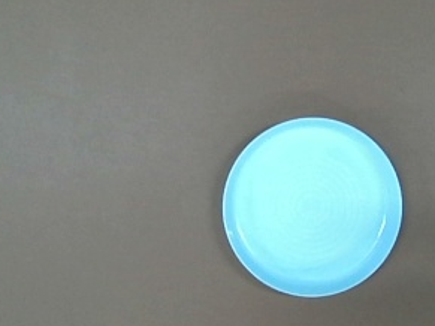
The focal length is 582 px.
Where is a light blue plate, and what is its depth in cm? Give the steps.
Location: (313, 205)
Edges: (223, 207), (403, 207)
Span in pixels = 403 - 223 = 180 px
True span ~ 18.7 cm
Distance = focal length * true span / span in pixels = 582 * 18.7 / 180 = 60.5 cm
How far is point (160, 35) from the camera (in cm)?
60.5
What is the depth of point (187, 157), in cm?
61.3
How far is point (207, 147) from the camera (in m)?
0.61
